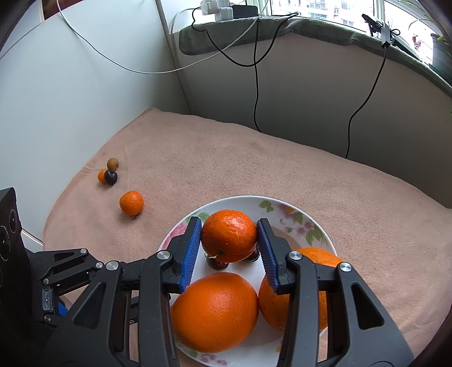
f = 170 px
In the horizontal range covered by the small dark fruit located at (110, 177) and the tangerine located at (229, 233), is the tangerine located at (229, 233) at the left or right end? Right.
Assuming identical actual sizes, which would cover fewer pixels: the tangerine located at (229, 233) or the small dark fruit located at (110, 177)? The small dark fruit.
If you covered the half of the photo that doesn't show the part of the flowered white plate located at (299, 228), which half would stay visible, left or right? Right.
If the small dark fruit located at (110, 177) were shoved straight toward the tangerine located at (229, 233), which way would it slide in the camera's view, left or right? Right.
